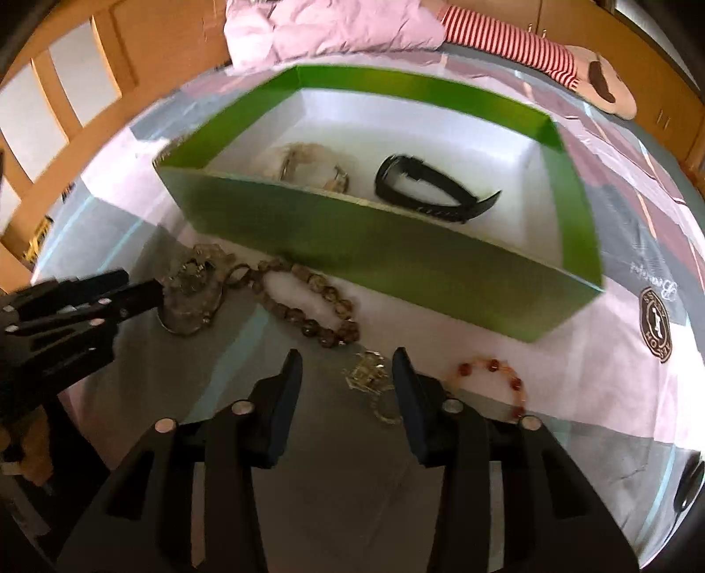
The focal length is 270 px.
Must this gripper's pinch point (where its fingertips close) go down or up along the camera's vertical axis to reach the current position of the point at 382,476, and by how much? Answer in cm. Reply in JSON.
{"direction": "down", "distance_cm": 6.3}

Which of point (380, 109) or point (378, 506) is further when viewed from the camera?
point (380, 109)

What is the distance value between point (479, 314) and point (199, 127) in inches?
9.36

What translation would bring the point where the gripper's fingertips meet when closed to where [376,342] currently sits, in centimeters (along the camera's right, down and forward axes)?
(1.5, -0.5, 2.3)

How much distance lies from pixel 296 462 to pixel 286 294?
0.336 feet

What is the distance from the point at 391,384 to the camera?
14.1cm

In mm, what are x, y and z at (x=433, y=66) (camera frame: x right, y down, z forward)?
(171, -442, 391)

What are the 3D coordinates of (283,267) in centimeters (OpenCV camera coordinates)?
(-4.3, -1.3, 17.7)

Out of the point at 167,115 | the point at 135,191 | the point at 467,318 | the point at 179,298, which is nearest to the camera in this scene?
the point at 467,318

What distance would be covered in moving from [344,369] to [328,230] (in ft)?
0.247

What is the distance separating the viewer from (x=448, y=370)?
14.2 cm

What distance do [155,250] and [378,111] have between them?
0.848 feet

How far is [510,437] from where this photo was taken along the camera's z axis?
6.1 centimetres

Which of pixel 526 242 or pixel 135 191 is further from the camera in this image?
pixel 135 191

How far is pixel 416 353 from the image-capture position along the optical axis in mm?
148

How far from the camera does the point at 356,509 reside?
0.107 meters

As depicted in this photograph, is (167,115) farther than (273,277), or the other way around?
(167,115)

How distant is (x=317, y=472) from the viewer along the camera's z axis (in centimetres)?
11.9

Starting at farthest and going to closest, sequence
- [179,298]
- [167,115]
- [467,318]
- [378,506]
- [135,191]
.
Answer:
[167,115] > [135,191] > [179,298] > [467,318] > [378,506]

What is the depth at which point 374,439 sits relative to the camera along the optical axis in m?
0.127

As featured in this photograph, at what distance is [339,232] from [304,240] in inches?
1.11

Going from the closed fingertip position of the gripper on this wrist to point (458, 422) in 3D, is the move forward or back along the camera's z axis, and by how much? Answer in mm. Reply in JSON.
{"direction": "back", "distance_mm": 64}

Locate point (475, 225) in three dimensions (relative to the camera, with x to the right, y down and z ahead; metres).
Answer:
(0.097, -0.047, 0.188)

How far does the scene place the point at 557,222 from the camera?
144 millimetres

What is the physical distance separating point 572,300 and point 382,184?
14.7cm

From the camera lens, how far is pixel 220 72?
449mm

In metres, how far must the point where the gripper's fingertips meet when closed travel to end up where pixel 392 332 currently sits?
0.036
